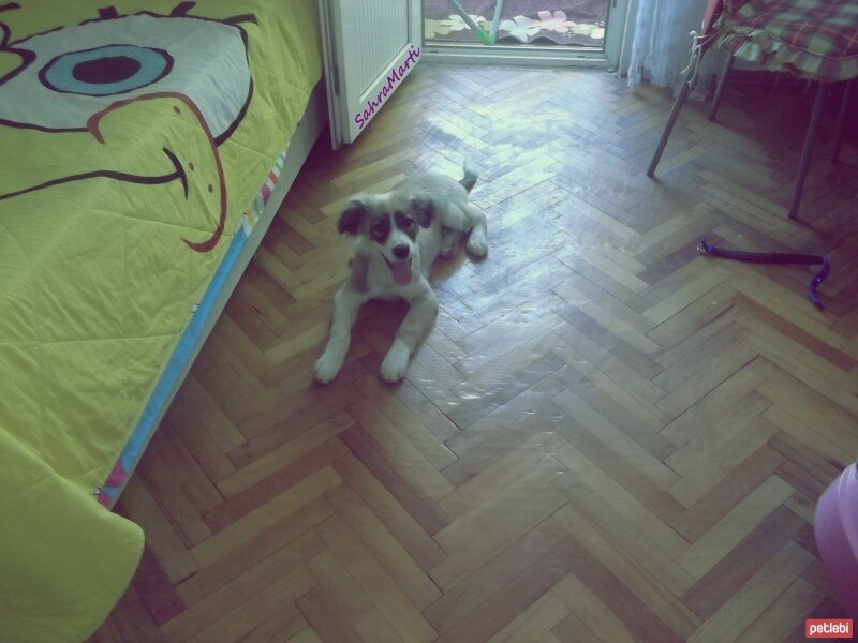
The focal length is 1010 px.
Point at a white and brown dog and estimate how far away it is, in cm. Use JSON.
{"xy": [401, 260], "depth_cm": 211.4}
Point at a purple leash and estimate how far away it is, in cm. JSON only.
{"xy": [774, 260], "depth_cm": 234.2}
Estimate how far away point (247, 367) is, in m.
2.133
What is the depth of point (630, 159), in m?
2.694
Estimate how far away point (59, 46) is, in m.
2.127
